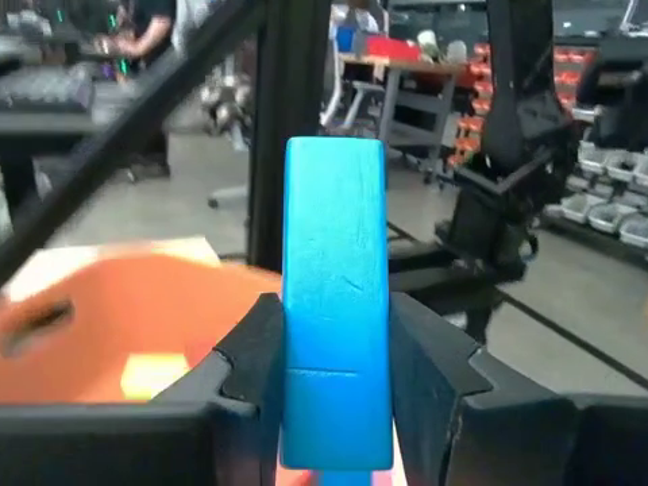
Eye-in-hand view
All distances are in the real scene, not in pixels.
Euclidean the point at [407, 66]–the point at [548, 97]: 294.0 centimeters
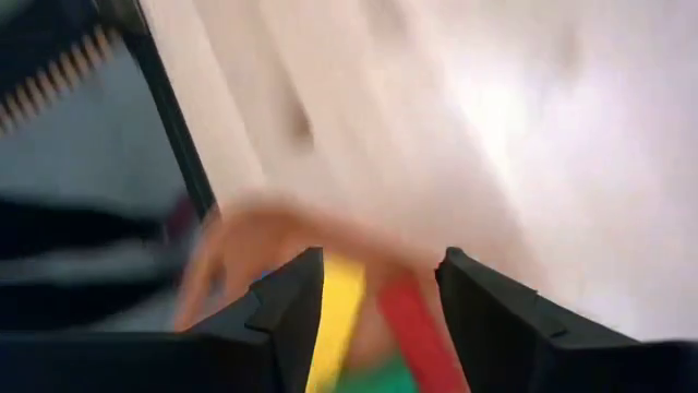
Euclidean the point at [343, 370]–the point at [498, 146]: 17.7 centimeters
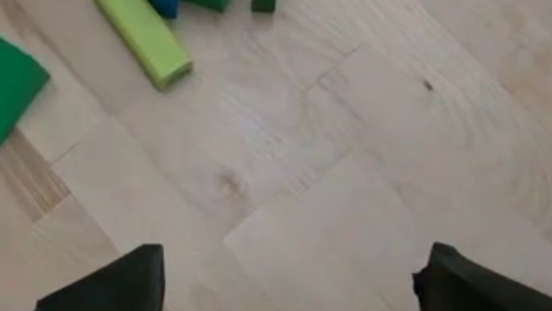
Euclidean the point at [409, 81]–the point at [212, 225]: 14.6 centimeters
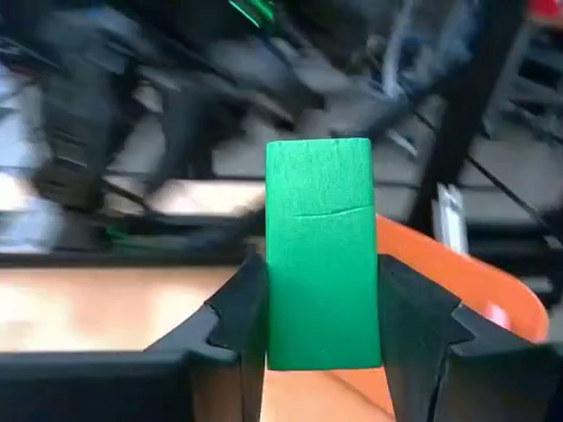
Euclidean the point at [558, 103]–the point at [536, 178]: 103.6 centimeters
